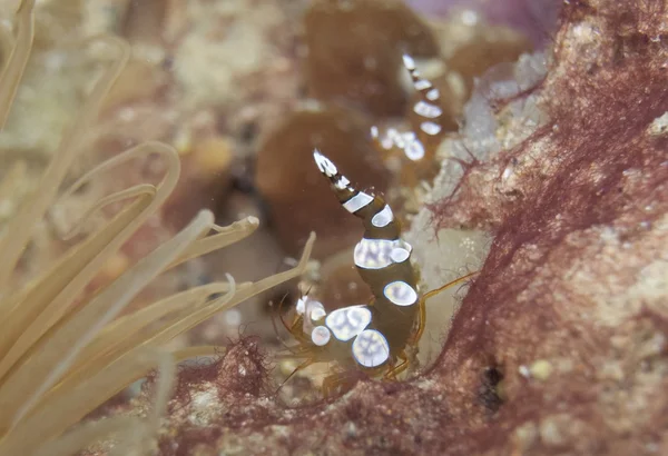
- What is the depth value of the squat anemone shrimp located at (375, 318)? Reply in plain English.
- From the viewpoint of this photo, the squat anemone shrimp located at (375, 318) is 42 mm away.
